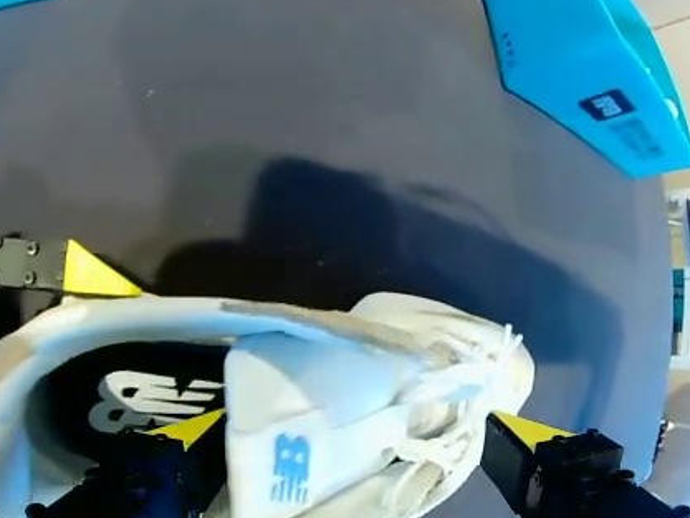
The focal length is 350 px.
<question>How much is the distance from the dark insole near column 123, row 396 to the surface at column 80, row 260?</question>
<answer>about 0.057 metres</answer>
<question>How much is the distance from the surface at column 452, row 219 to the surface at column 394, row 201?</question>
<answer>about 0.051 metres</answer>
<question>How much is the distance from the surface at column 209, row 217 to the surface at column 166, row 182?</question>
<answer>about 0.032 metres</answer>
